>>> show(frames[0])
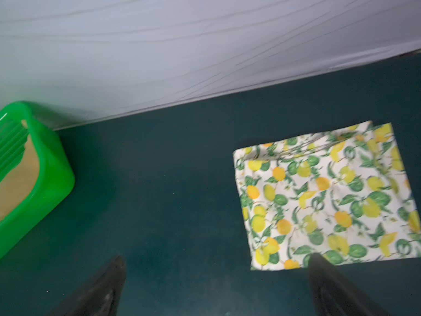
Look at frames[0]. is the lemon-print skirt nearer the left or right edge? right
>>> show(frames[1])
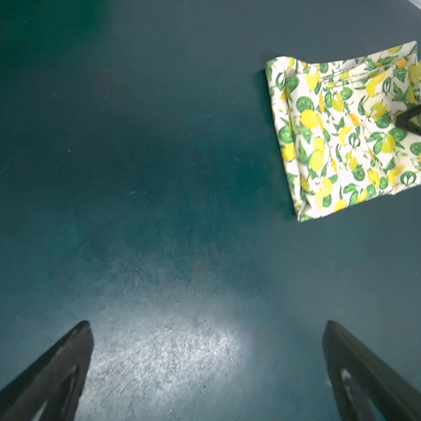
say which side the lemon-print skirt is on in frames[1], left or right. right
